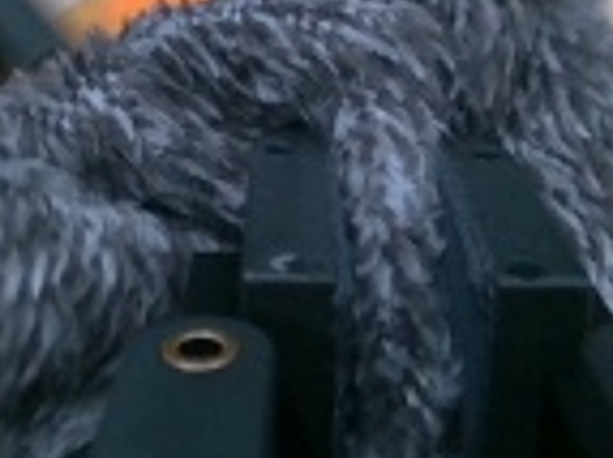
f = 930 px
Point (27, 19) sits 5.0 in from the camera.
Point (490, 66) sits 3.8 in from the camera.
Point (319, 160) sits 3.6 in from the camera.
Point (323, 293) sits 2.9 in from the camera.
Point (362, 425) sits 3.3 in from the camera.
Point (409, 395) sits 3.3 in from the camera.
